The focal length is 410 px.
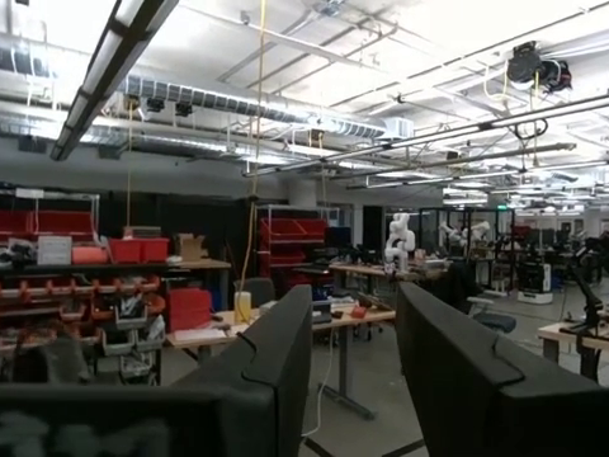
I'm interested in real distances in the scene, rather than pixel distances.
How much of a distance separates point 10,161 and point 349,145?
4.143 meters

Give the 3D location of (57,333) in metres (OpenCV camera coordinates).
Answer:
(-1.236, 0.524, 2.059)

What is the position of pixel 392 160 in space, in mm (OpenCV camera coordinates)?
(1268, -975, 5879)

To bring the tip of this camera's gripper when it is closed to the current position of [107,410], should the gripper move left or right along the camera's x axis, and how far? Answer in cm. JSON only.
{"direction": "left", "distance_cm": 2.9}

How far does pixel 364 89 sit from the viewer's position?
4.781 m

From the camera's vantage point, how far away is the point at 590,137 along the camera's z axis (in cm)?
516.1

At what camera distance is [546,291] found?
5.432 meters

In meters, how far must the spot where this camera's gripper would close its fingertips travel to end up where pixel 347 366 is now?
3.423

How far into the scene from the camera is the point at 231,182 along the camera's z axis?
5.686 m

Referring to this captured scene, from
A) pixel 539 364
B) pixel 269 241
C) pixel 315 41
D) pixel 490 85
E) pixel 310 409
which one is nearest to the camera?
pixel 539 364

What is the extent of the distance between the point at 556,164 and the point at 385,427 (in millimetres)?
4253

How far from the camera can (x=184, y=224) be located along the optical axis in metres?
5.287

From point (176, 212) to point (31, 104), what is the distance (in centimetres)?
189.5

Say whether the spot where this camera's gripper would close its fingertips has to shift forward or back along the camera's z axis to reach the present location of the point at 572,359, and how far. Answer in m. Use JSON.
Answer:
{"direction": "forward", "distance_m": 2.419}

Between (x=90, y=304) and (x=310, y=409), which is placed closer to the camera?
(x=90, y=304)

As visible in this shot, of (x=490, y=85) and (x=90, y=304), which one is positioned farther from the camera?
(x=490, y=85)

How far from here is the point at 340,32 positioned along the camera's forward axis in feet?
11.757

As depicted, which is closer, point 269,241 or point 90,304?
point 90,304

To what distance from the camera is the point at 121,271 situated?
216.5 cm

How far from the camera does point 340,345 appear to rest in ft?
10.925

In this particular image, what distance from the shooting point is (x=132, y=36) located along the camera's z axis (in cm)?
200.1

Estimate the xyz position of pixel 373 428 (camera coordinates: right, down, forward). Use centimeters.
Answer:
(48.7, 140.7, 285.6)

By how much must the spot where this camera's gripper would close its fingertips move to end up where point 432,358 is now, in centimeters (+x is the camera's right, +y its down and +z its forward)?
(1.2, 0.6, -3.0)

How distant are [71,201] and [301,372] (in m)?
4.701

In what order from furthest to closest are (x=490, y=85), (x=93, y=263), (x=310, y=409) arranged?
1. (x=490, y=85)
2. (x=310, y=409)
3. (x=93, y=263)

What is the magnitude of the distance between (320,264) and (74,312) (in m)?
3.404

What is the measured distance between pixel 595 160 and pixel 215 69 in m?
4.835
